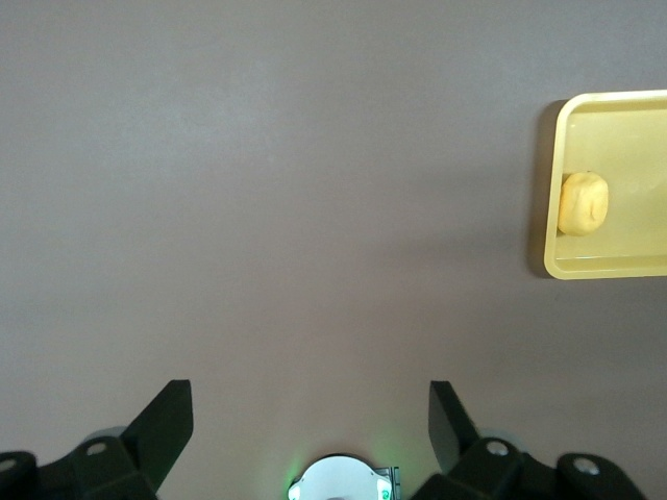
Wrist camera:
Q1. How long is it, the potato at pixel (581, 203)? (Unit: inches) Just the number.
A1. 3.5

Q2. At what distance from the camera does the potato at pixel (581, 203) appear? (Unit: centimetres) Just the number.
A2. 55.3

